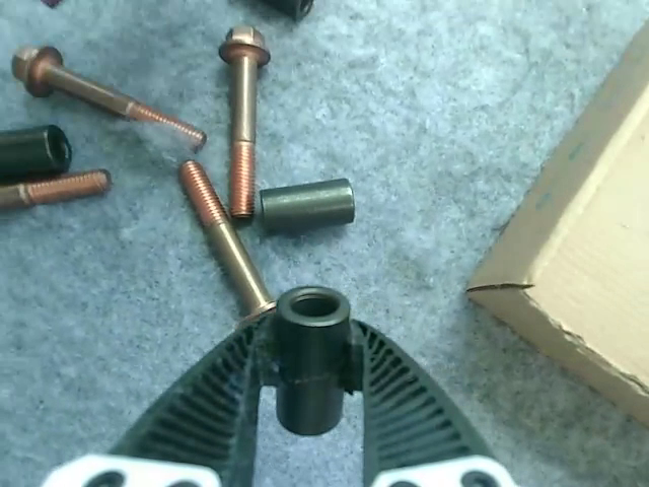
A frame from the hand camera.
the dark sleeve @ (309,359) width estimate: 2 cm
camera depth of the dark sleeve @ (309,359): 11 cm
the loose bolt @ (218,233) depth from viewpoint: 17 cm
